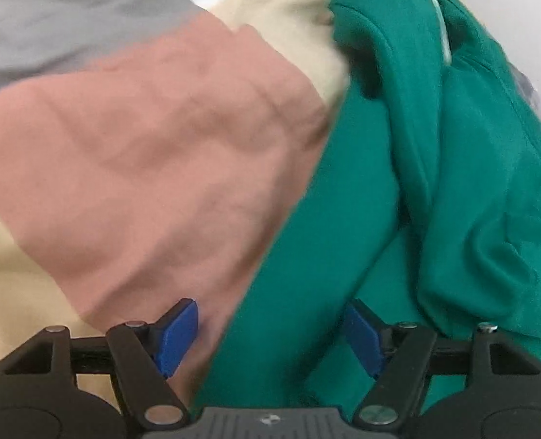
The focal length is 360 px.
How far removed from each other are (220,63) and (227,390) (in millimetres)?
169

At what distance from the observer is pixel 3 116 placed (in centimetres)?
12.6

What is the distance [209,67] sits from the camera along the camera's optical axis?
0.187 m

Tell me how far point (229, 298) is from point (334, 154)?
96 mm

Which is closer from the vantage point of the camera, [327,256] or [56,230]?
[56,230]

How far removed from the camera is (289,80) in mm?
205

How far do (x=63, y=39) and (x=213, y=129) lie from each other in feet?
0.329

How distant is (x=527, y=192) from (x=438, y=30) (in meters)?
0.174

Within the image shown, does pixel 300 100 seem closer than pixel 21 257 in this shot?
No

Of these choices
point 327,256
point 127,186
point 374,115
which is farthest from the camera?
point 374,115

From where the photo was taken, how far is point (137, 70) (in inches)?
6.68

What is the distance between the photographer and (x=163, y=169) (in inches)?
6.42

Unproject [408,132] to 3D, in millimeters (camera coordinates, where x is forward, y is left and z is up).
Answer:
(216, -88, 56)

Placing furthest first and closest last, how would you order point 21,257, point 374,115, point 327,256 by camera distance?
1. point 374,115
2. point 327,256
3. point 21,257

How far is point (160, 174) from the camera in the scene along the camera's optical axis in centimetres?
16.2

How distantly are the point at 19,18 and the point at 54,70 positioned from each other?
47 mm

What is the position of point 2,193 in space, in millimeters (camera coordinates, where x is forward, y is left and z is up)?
(124, 115, 12)

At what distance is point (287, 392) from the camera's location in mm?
160

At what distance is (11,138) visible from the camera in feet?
0.419

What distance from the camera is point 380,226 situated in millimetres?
211

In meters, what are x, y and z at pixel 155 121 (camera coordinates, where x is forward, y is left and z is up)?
(0.163, 0.055, 0.047)

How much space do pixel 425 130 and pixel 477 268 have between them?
0.326 feet
